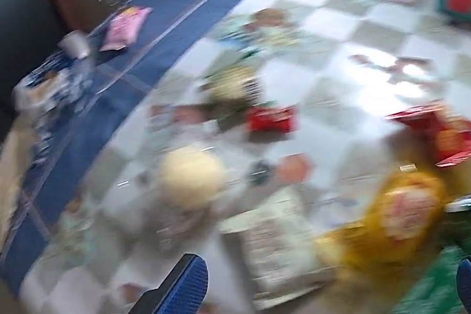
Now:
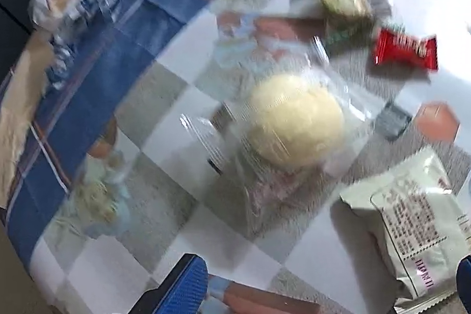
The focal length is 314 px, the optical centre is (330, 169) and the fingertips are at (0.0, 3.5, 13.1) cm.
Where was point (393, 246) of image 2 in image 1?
[250, 256]
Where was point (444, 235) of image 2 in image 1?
[290, 246]
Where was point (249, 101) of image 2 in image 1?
[159, 166]
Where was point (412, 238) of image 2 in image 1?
[264, 250]
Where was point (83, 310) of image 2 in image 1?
out of view
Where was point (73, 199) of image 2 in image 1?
[52, 243]
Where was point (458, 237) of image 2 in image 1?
[303, 246]
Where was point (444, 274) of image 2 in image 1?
[291, 273]
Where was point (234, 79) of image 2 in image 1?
[158, 153]
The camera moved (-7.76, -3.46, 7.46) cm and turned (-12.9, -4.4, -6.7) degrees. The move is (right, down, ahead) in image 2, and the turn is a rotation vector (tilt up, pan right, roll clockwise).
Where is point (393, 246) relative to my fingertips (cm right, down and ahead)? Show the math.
Match in image 1: (250, 256)
Lens distortion: small
With the camera's turn undone = (250, 256) rotated by (12.9, 4.4, 6.7) degrees = (272, 175)
Disparity in x = 272 - 393 = -121 px
Pixels from centre = 272 - 330 = -58 px
Depth = (focal length * move right - pixels from centre * move ahead) / disparity = (314 * (-7.76) - (-58) * 7.46) / (-121) = (-2436.64 - (-432.68)) / (-121) = -2003.96 / (-121) = 16.6 cm
Right of the camera ≈ 3.5 cm
Down from the camera ≈ 4.2 cm
Offset = (right, down, depth) - fingertips = (3.5, 4.2, 16.6) - (0.0, 3.5, 13.1) = (3.5, 0.7, 3.5) cm
If I closed now, would that point be between the fingertips? no
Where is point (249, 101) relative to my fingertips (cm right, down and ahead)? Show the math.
Match in image 1: (159, 166)
Lens distortion: too large to triangulate
Estimated depth ≈ 16.3 cm
Right of the camera ≈ -4.4 cm
Down from the camera ≈ -3.7 cm
Offset = (right, down, depth) - fingertips = (-4.4, -3.7, 16.3) - (0.0, 3.5, 13.1) = (-4.4, -7.2, 3.2) cm
If I closed now, would that point be between the fingertips? no
